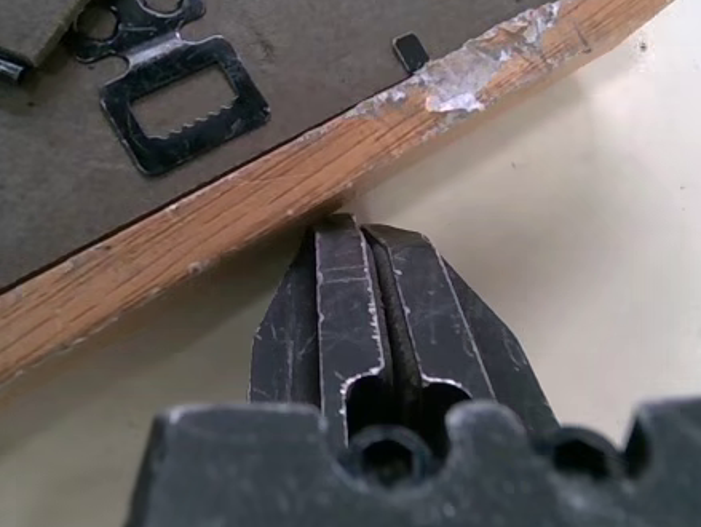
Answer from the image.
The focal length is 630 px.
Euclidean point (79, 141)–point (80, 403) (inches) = 1.6
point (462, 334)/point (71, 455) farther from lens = point (71, 455)
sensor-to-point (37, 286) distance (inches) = 3.2
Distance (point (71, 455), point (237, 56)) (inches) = 2.6
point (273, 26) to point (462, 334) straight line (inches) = 2.3
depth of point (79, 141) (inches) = 3.4
